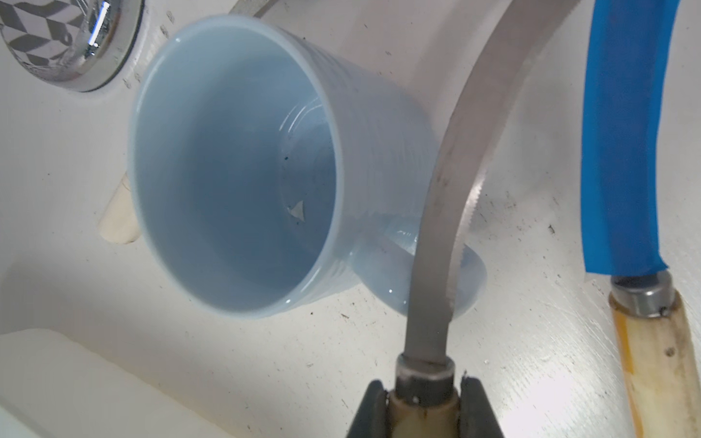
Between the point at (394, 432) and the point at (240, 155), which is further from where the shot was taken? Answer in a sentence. In terms of distance to the camera, between the point at (240, 155) and the point at (394, 432) the larger belongs to the point at (240, 155).
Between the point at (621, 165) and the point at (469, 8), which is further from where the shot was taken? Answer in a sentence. In terms of distance to the camera, between the point at (469, 8) and the point at (621, 165) the larger belongs to the point at (469, 8).
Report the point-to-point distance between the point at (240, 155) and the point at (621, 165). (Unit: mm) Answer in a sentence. The distance of the point at (240, 155) from the point at (621, 165) is about 147 mm.
